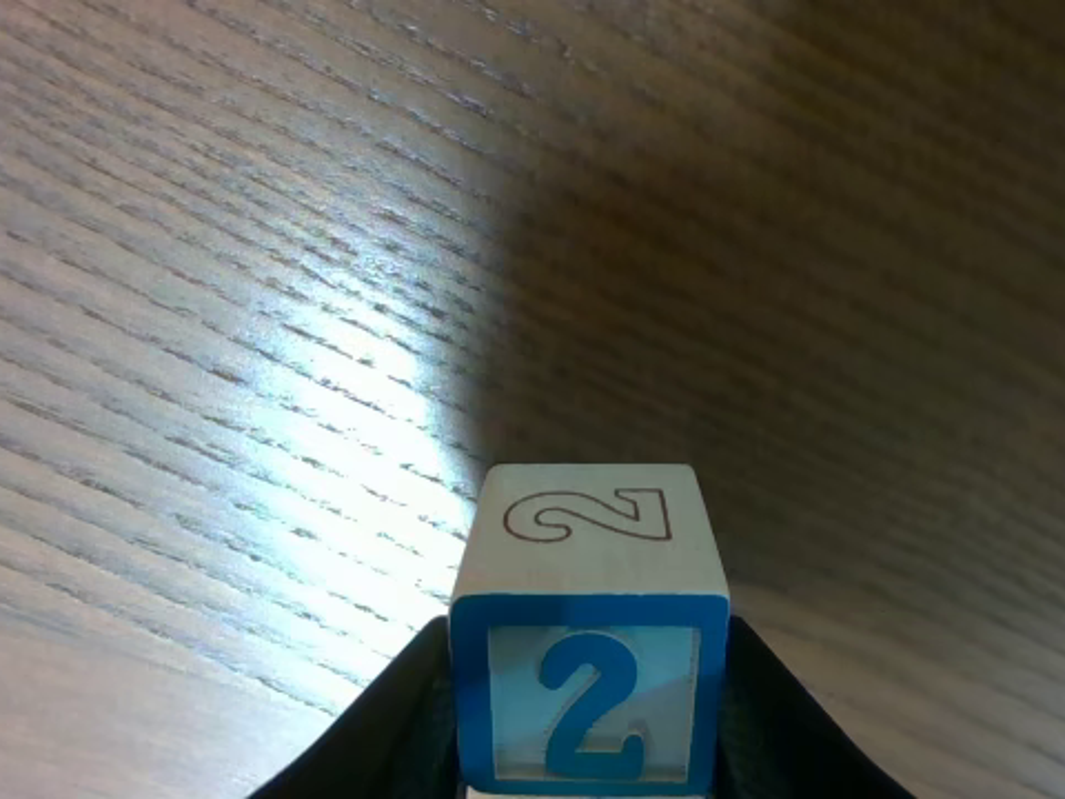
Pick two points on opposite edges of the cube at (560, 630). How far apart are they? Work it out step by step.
True span: about 2.9 cm
Edges: (451, 630), (726, 630)
Apparent span = 726 - 451 = 275 px
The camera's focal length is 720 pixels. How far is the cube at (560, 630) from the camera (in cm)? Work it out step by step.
Distance = focal length * true span / apparent span = 720 * 2.9 / 275 = 7.6 cm
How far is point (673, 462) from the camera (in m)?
0.10
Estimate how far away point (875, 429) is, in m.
0.10
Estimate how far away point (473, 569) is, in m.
0.08
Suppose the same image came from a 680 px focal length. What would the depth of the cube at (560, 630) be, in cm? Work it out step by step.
Distance = focal length * true span / apparent span = 680 * 2.9 / 275 = 7.2 cm
